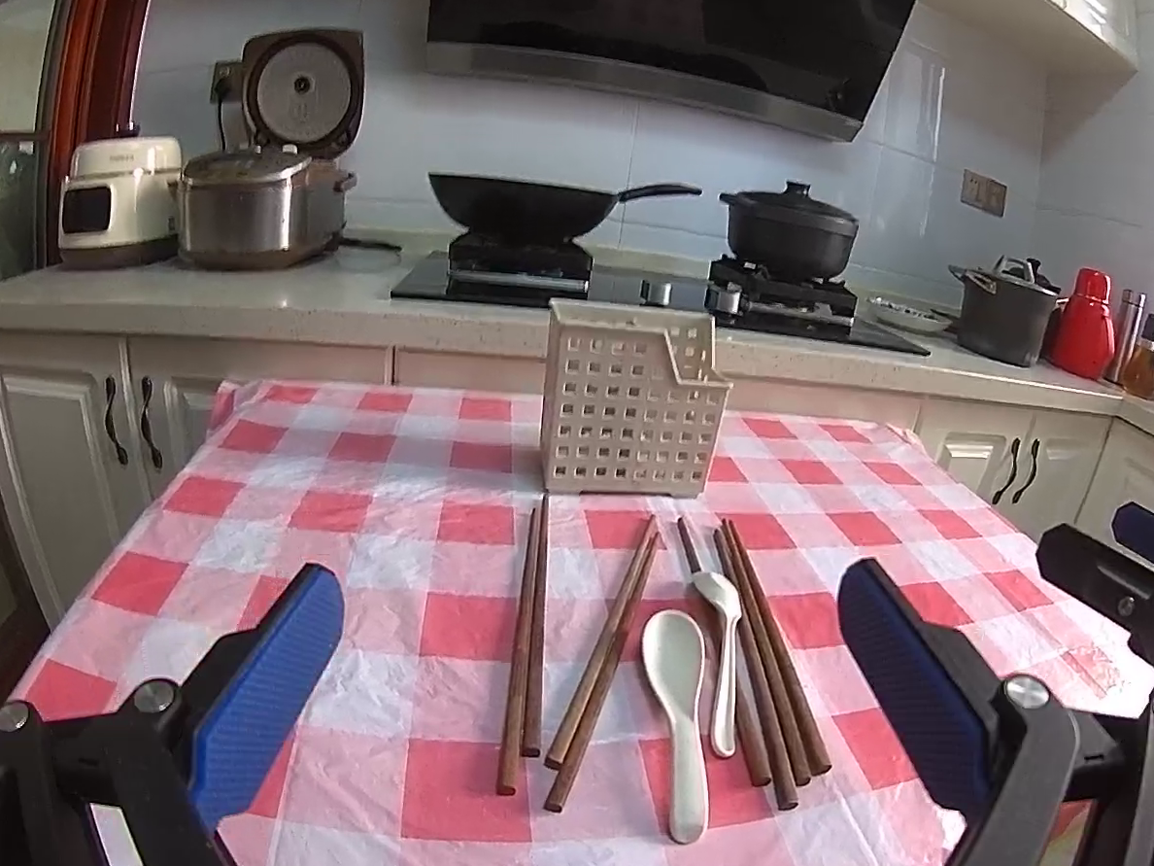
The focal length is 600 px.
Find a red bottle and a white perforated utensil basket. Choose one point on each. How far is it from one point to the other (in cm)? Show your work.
Red bottle: at (1082, 346), depth ≈ 97.6 cm
White perforated utensil basket: at (634, 395), depth ≈ 47.4 cm
Difference across the image ≈ 103.4 cm
Depth difference = 97.6 - 47.4 = 50.2 cm
Straight-line distance = √(difference across the image² + depth difference²) = √(103.4² + 50.2²) = 114.9 cm
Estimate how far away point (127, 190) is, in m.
0.720
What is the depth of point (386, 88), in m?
1.049
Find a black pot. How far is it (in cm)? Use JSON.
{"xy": [786, 232], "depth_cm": 89.5}
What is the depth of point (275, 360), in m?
0.643
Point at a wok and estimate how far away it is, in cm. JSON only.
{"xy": [505, 210], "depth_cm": 82.2}
